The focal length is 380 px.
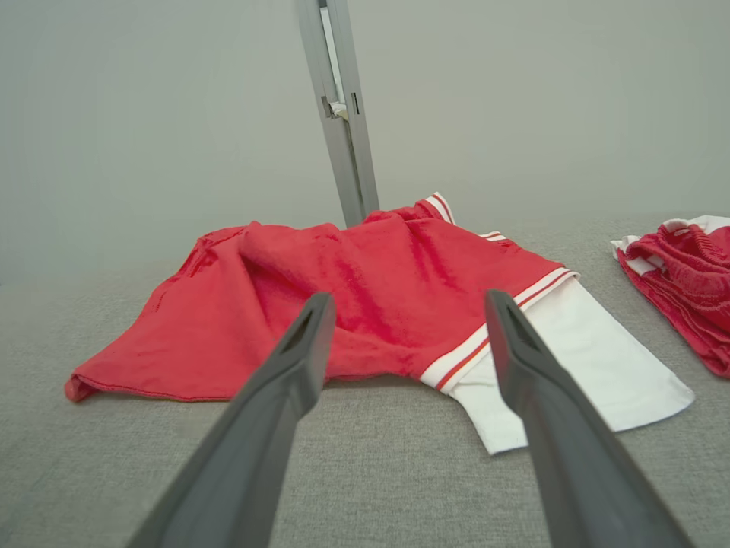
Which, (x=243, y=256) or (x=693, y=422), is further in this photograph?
(x=243, y=256)

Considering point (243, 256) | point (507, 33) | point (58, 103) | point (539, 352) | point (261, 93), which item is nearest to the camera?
point (539, 352)

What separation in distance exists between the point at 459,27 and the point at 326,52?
0.218 metres

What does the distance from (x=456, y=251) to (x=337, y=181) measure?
45.8 cm

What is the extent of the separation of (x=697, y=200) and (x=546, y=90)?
0.361 m

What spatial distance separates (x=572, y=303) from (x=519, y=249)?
3.21 inches

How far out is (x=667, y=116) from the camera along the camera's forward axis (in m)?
0.576

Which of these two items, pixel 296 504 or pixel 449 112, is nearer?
pixel 296 504

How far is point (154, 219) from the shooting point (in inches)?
33.26

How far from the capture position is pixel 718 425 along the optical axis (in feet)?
0.590

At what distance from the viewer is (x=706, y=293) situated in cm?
21.9

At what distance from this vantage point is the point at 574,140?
622mm

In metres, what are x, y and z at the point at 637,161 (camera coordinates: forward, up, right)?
(0.621, 0.200, 0.483)

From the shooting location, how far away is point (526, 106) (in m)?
0.608

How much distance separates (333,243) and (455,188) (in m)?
0.445

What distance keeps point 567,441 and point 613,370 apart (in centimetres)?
19.3

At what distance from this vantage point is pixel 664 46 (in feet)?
1.732

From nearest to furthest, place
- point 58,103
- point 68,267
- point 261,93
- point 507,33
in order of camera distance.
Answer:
point 507,33 → point 261,93 → point 58,103 → point 68,267

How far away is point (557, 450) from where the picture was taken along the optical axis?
0.063 m

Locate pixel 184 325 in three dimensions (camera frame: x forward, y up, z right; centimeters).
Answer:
(33.3, -4.4, -15.4)

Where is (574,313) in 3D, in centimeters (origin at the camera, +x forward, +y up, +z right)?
(26.0, -2.9, 15.2)

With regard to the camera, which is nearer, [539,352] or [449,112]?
[539,352]

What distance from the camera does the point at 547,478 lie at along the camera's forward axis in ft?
0.212
